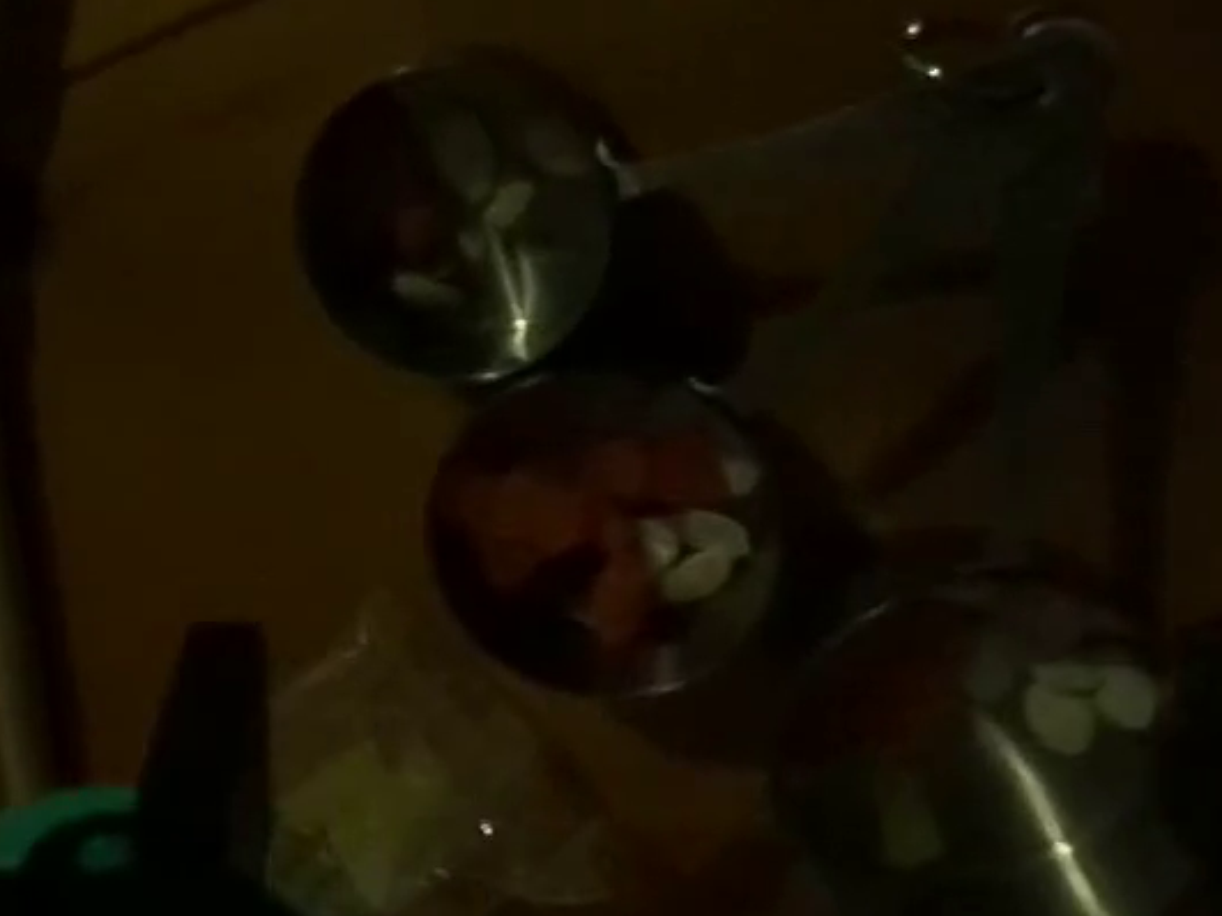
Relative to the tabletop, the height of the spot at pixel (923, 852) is 1.6 centimetres.
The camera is 34.2 centimetres above the tabletop.
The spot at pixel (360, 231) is 1.8 centimetres above the tabletop.
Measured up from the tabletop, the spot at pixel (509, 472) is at 2.8 centimetres.
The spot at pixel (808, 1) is 0.0 centimetres above the tabletop.
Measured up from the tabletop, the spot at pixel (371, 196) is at 1.8 centimetres.
